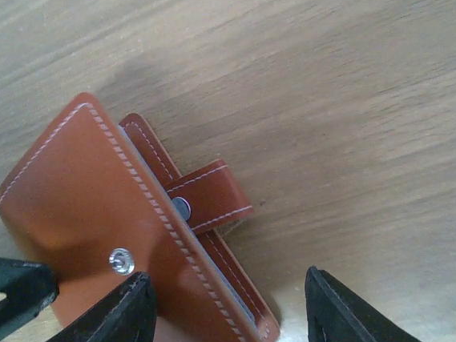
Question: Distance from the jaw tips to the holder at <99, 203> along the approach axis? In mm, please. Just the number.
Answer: 16

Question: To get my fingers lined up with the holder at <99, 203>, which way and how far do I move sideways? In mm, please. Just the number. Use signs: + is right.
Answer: -42

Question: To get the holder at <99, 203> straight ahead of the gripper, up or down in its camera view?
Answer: up

